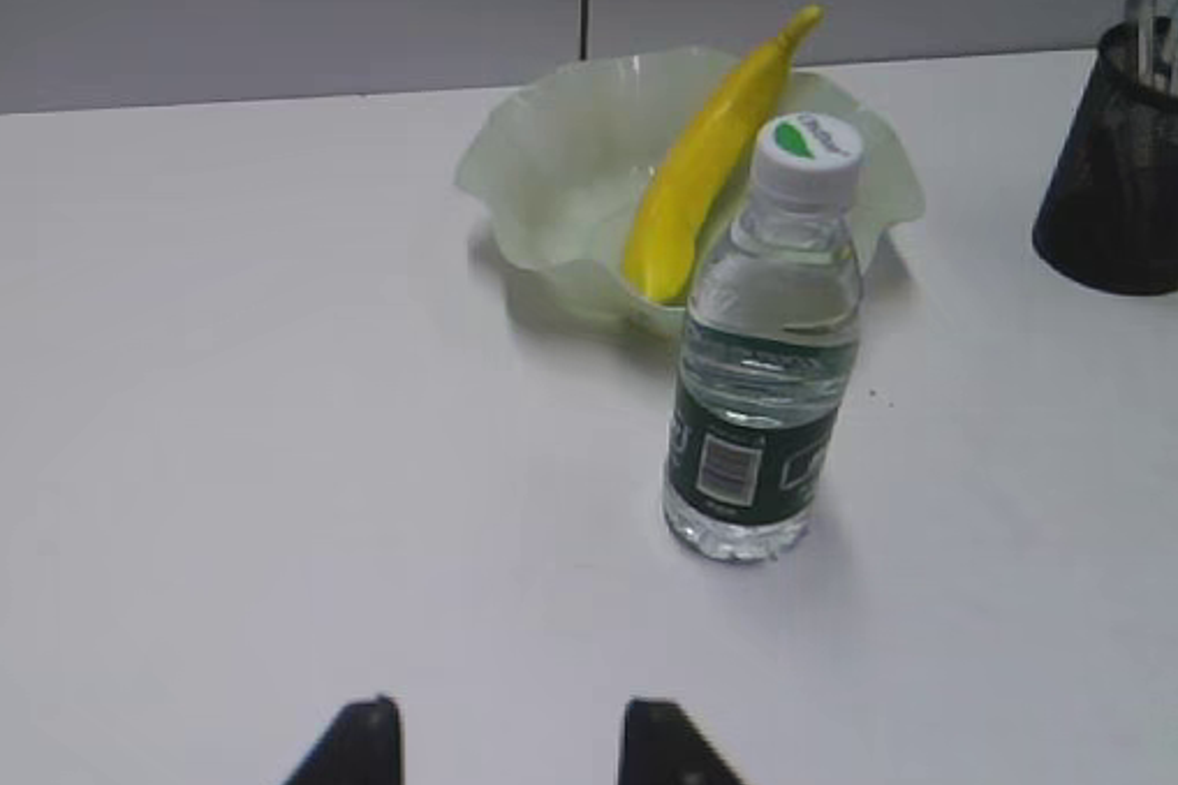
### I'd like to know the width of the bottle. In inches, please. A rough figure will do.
2in

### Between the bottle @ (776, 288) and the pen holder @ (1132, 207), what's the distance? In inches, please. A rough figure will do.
11in

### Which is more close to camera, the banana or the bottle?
the bottle

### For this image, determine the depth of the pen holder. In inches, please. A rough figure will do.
21in

